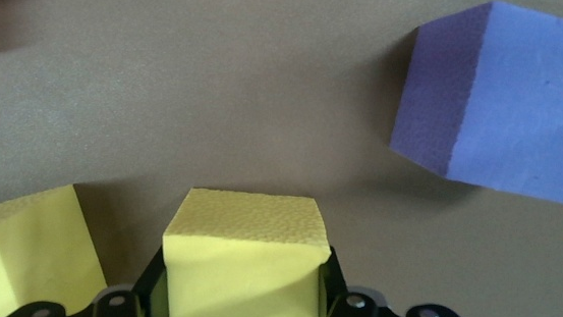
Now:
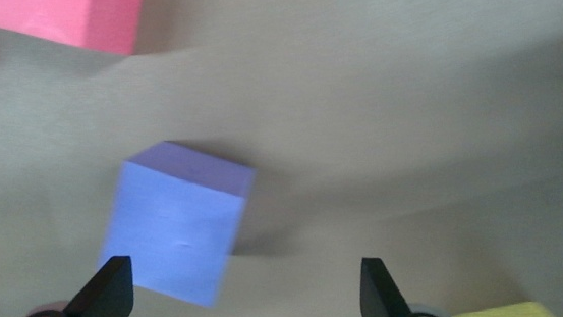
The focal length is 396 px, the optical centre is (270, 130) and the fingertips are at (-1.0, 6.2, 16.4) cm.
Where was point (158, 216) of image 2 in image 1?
[541, 82]
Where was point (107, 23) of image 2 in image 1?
out of view
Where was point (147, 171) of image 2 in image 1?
[526, 13]
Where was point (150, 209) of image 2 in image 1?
[527, 73]
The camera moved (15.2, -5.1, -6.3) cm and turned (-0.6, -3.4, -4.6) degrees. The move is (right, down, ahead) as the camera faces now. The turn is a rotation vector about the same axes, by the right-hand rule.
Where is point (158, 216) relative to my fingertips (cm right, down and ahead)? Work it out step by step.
Same point in image 1: (541, 82)
Lens distortion: small
Corrected for the turn = (541, 82) rotated by (0.6, 3.4, 4.6) degrees = (581, 99)
Disparity in x = 581 - 158 = 423 px
Pixels from centre = 581 - 270 = 311 px
Depth = (focal length * move right - pixels from centre * move ahead) / disparity = (396 * 15.2 - 311 * (-6.3)) / 423 = (6019.2 - (-1959.3)) / 423 = 7978.5 / 423 = 18.9 cm
Right of the camera = (x - centre x) * depth / focal length = (158 - 270) * 18.9 / 396 = -5.3 cm
Down from the camera = (y - centre y) * depth / focal length = (216 - 130) * 18.9 / 396 = 4.1 cm
From the fingertips = (right, down, depth) - fingertips = (-5.3, 4.1, 18.9) - (-1.0, 6.2, 16.4) = (-4.3, -2.1, 2.5) cm
Between the fingers? no
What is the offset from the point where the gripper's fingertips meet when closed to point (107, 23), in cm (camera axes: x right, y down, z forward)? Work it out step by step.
Same point in image 1: out of view, so can't triangulate
Estimated depth ≈ 20.0 cm
Right of the camera = (x - centre x) * depth / focal length = (107 - 270) * 20.0 / 396 = -8.2 cm
Down from the camera = (y - centre y) * depth / focal length = (23 - 130) * 20.0 / 396 = -5.4 cm
From the fingertips = (right, down, depth) - fingertips = (-8.2, -5.4, 20.0) - (-1.0, 6.2, 16.4) = (-7.2, -11.6, 3.6) cm
Between the fingers? no
